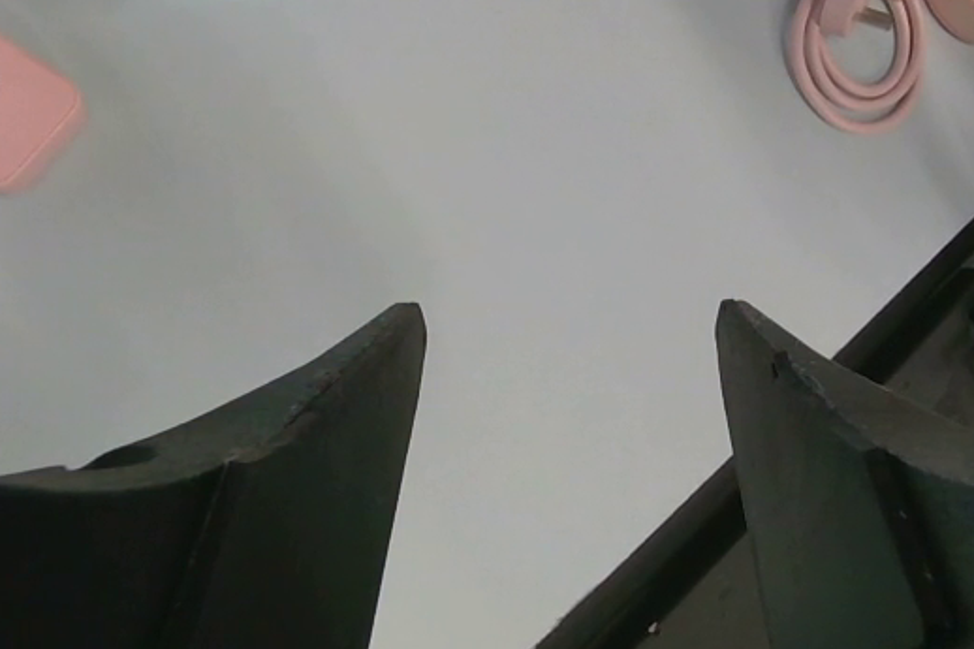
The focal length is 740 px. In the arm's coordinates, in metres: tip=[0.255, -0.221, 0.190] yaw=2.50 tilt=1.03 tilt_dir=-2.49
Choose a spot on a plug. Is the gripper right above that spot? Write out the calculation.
Plug: pixel (25, 110)
Spot straight below the gripper: (394, 310)
Gap right in the picture ≈ -0.127 m
Gap up in the picture ≈ 0.067 m
Picture right, in the arm's axes = (cos(yaw), sin(yaw)) = (cos(2.50), sin(2.50)) = (-0.801, 0.598)
Picture up, in the arm's axes = (-sin(yaw), cos(yaw)) = (-0.598, -0.801)
Move = gap right · picture right + gap up · picture up = -0.127 · (-0.801, 0.598) + 0.067 · (-0.598, -0.801) = (0.062, -0.130) m
Goal = tip + move = (0.255, -0.221) + (0.062, -0.130) = (0.317, -0.351) m
Length of the move = √(0.062² + (-0.130)²) = 0.144 m
Lined up (within 0.02 m)? 0.144 ≥ 0.02, so no
